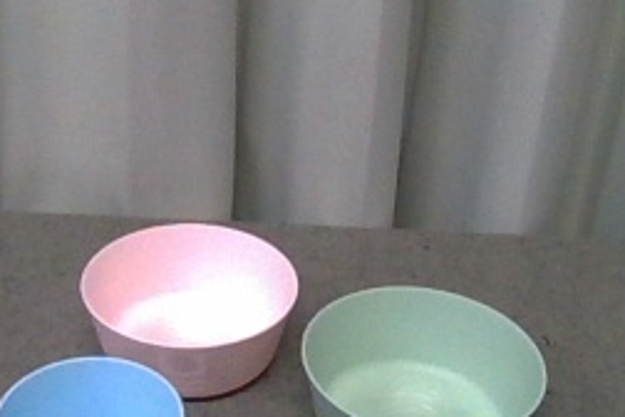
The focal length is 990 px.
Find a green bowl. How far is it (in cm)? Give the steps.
Pixel: (430, 385)
Edges: (313, 388), (544, 388)
Span in the image = 544 - 313 = 231 px
True span ≈ 11.5 cm
Distance = focal length * true span / span in the image = 990 * 11.5 / 231 = 49.3 cm
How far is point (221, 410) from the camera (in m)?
0.528
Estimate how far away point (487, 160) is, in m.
0.688
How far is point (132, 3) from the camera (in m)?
0.616
